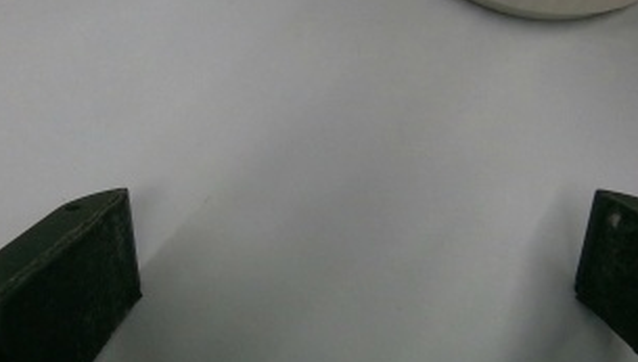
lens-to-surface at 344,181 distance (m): 0.107
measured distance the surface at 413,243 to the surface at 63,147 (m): 0.087
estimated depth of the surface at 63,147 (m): 0.111
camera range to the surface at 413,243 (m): 0.101
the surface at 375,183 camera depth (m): 0.107
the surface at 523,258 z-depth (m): 0.099
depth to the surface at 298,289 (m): 0.096
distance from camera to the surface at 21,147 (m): 0.111
